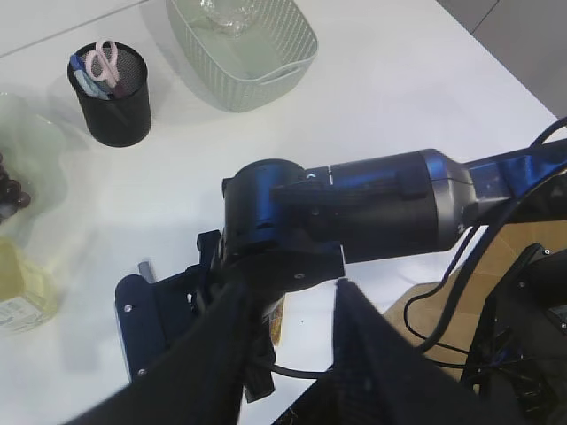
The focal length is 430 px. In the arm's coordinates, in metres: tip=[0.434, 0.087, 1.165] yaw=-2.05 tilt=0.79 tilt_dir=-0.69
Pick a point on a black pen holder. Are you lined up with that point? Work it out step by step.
Black pen holder: at (112, 102)
Going straight down, the gripper lands at: (207, 365)
Error right in the image ≈ -0.130 m
Error up in the image ≈ 0.264 m
Image right, in the arm's axes = (cos(yaw), sin(yaw)) = (cos(-2.05), sin(-2.05)) = (-0.461, -0.887)
Image up, in the arm's axes = (-sin(yaw), cos(yaw)) = (0.887, -0.461)
Move = error right × image right + error up × image up = -0.130 × (-0.461, -0.887) + 0.264 × (0.887, -0.461) = (0.294, -0.006) m
Target = tip + move = (0.434, 0.087) + (0.294, -0.006) = (0.728, 0.081) m
Distance to move = √(0.294² + (-0.006)²) = 0.294 m
Lined up (within 0.02 m)? 0.294 ≥ 0.02, so no
